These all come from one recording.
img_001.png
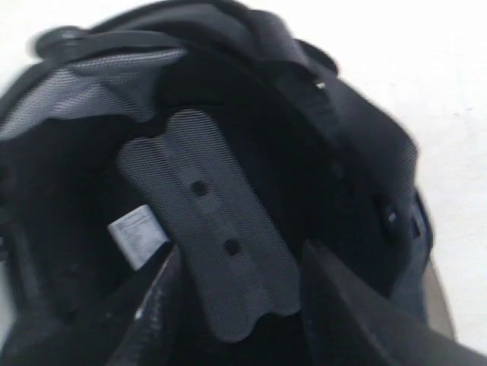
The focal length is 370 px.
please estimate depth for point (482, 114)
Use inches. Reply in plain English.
The z-distance from the camera to point (482, 114) is 12.3 in.
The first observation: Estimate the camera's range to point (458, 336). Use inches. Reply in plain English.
The estimated depth of point (458, 336) from the camera is 11.3 in.
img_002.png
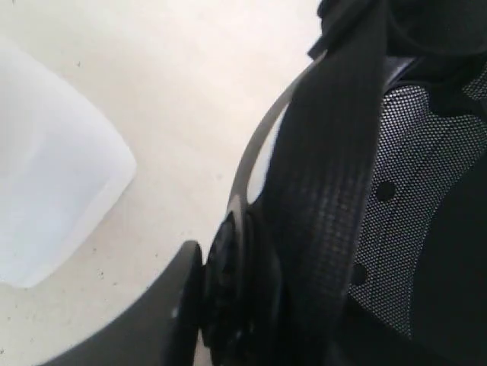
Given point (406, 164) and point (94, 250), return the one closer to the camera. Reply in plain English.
Of point (406, 164) and point (94, 250), the lower depth value goes to point (406, 164).
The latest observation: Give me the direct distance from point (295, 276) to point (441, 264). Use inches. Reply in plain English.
Straight-line distance, point (295, 276) to point (441, 264): 5.6 in.
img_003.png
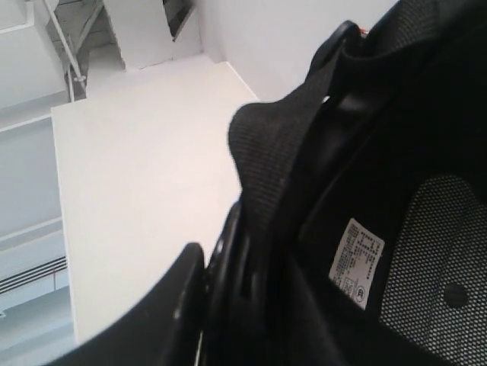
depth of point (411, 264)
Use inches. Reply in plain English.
Seen from the camera, point (411, 264) lies at a depth of 7.1 in.
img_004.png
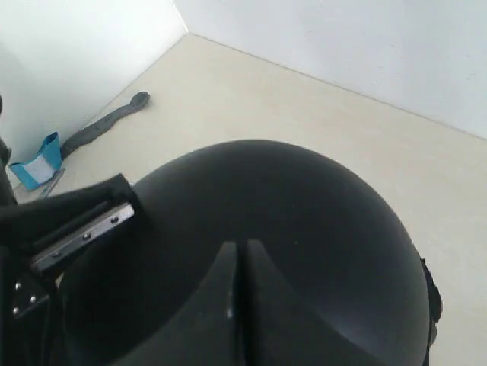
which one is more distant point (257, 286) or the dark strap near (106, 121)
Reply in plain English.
Given point (257, 286) and the dark strap near (106, 121), the farther one from the lens is the dark strap near (106, 121).
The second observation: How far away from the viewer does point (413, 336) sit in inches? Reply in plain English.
The distance from the camera to point (413, 336) is 7.1 in.
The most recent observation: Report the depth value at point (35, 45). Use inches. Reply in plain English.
The estimated depth of point (35, 45) from the camera is 32.4 in.
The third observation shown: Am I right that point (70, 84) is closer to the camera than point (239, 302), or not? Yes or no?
no
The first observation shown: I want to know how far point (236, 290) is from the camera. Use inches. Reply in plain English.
From the lens, point (236, 290) is about 10.8 in away.
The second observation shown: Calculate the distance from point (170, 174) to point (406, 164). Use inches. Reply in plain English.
The vector from point (170, 174) to point (406, 164) has a length of 7.6 in.
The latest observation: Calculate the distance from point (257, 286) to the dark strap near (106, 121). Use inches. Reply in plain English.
The dark strap near (106, 121) lies at a distance from point (257, 286) of about 37.1 in.
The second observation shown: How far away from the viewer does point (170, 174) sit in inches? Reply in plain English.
The depth of point (170, 174) is 12.4 in.
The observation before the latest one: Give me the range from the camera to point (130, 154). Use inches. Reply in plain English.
The camera is separated from point (130, 154) by 56.8 in.
